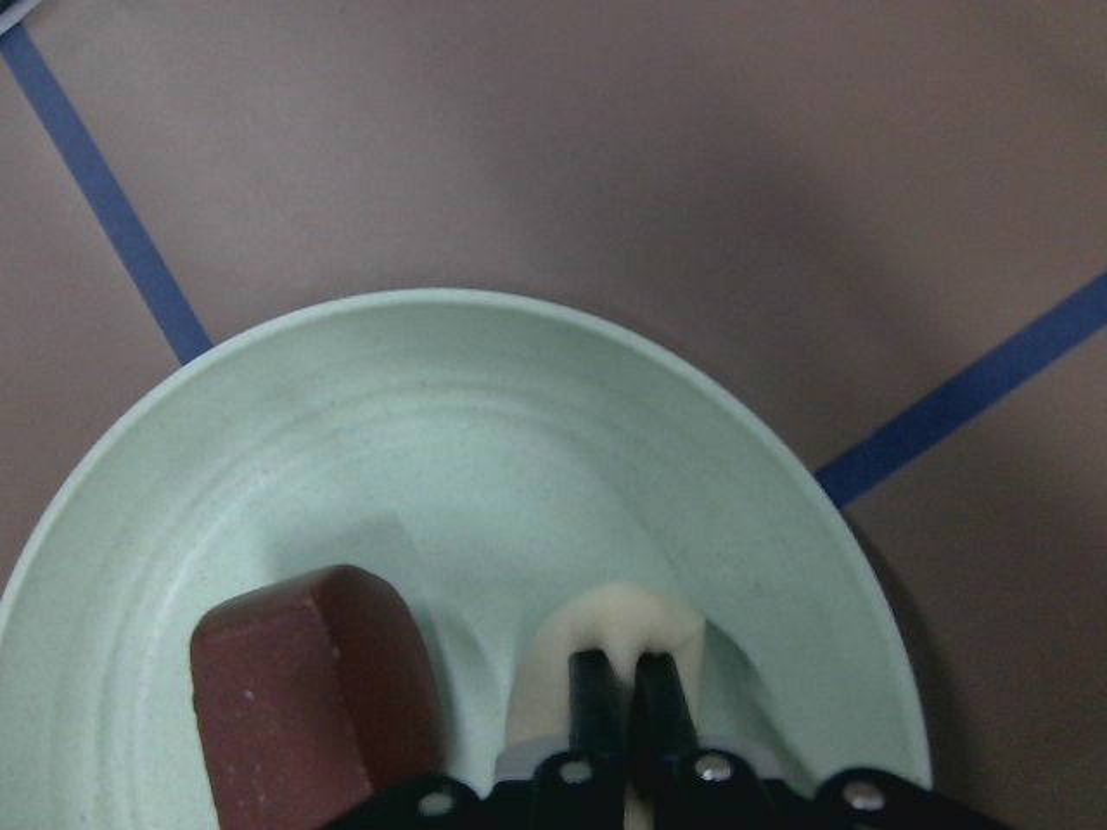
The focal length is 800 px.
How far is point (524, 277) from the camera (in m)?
0.198
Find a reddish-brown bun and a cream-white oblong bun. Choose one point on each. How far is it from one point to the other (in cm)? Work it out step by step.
Reddish-brown bun: at (310, 676), depth ≈ 14.4 cm
Cream-white oblong bun: at (614, 616), depth ≈ 16.3 cm
Gap in the image plane ≈ 5.6 cm
Depth gap = 16.3 - 14.4 = 1.9 cm
Distance = sqrt(gap in the image plane^2 + depth gap^2) = sqrt(5.6^2 + 1.9^2) = 5.9 cm
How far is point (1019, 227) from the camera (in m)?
0.182
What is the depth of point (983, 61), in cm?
18.9
